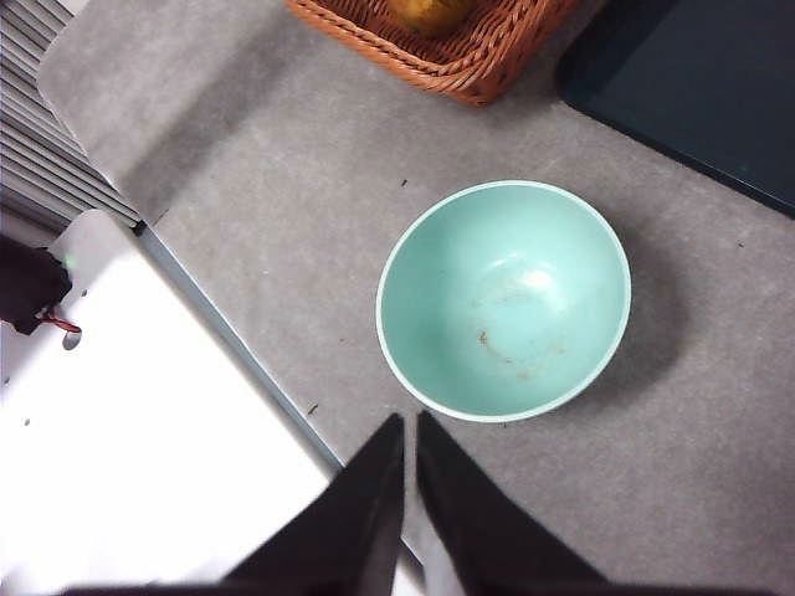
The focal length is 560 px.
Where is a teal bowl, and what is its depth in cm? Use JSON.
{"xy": [502, 298], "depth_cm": 31.6}
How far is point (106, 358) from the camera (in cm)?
41.7
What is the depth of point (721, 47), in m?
0.316
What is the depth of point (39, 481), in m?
0.401
